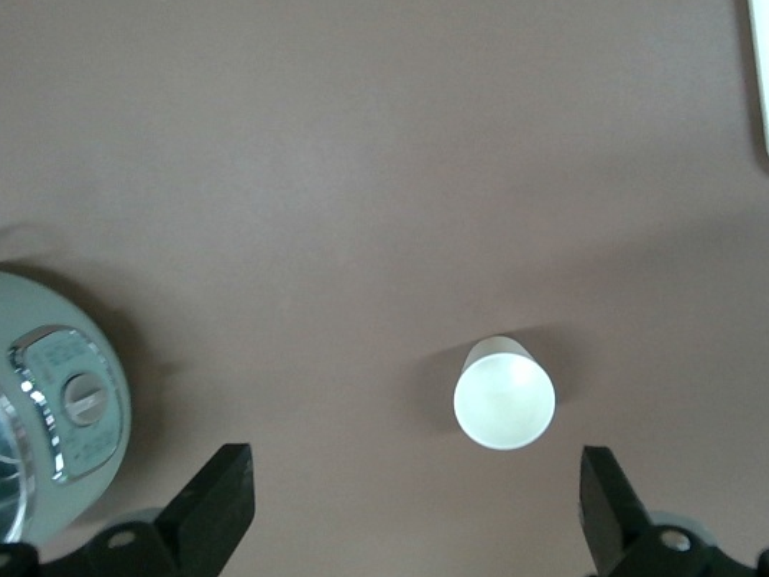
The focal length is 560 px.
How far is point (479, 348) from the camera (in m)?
0.475
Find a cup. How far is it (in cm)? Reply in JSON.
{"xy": [506, 394], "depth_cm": 42.3}
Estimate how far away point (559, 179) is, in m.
0.478
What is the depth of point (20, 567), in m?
0.096
